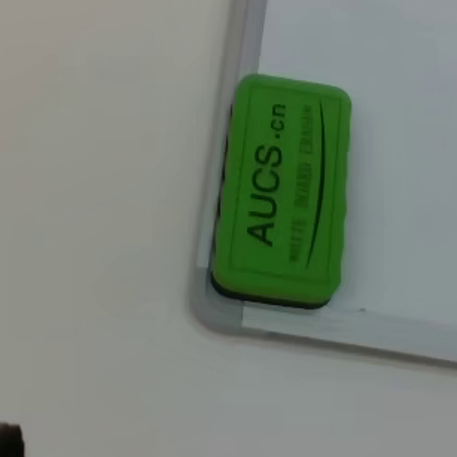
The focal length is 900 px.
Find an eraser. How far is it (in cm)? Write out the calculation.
Position in the image: (282, 191)
Opposite edges: (222, 184), (345, 199)
Apparent span = √((345 − 222)² + (199 − 184)²) = 124 px
Physical span ≈ 5.5 cm
Depth = focal length × physical span ÷ apparent span = 900 × 5.5 ÷ 124 = 39.9 cm
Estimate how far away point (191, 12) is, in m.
0.458
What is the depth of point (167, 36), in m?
0.451
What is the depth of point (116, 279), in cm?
40.2
